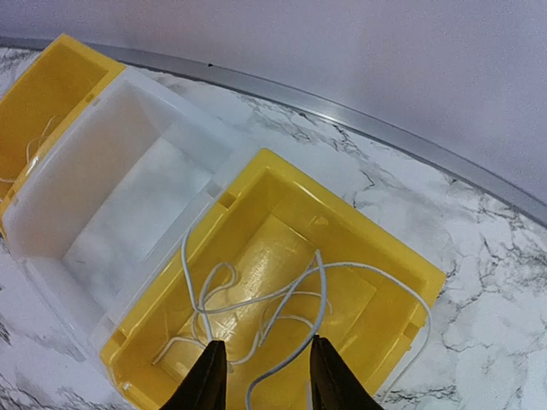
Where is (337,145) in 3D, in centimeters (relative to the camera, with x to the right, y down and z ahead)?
(6.0, -4.8, 24.1)

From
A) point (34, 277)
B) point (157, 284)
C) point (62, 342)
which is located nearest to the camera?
point (157, 284)

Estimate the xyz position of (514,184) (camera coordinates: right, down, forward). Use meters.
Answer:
(0.262, -0.020, 0.235)

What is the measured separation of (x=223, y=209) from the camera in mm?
142

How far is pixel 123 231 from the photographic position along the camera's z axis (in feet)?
0.718

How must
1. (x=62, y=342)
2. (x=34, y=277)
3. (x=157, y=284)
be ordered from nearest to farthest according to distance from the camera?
1. (x=157, y=284)
2. (x=34, y=277)
3. (x=62, y=342)

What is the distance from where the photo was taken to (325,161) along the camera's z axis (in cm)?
23.6

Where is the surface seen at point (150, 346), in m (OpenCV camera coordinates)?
(-0.070, 0.087, 0.154)

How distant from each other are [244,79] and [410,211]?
0.662 ft

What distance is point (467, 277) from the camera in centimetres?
20.1

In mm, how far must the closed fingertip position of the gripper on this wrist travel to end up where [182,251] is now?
65

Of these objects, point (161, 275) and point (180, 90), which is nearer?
point (161, 275)

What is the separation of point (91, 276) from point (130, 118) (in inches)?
5.12

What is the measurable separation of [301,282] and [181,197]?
0.112 metres

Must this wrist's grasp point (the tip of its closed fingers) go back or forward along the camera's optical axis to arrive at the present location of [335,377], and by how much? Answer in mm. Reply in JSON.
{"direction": "back", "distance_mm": 27}

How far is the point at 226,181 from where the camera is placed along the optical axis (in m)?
0.147

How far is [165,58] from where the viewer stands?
29.8 centimetres

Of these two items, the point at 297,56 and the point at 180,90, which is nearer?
the point at 297,56

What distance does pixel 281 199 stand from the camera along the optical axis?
6.44 inches

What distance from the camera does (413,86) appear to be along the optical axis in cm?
20.4

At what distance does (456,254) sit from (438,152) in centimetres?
9.6

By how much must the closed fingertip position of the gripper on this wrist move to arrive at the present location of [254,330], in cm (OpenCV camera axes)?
(-1.0, 3.8, 9.9)

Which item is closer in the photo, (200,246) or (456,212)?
(200,246)

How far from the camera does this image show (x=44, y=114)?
23.3 centimetres

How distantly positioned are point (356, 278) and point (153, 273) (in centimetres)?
14.0

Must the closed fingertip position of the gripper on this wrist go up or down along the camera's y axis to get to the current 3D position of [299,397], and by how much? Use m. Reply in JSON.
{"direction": "down", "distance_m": 0.084}

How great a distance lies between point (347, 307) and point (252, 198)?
109 millimetres
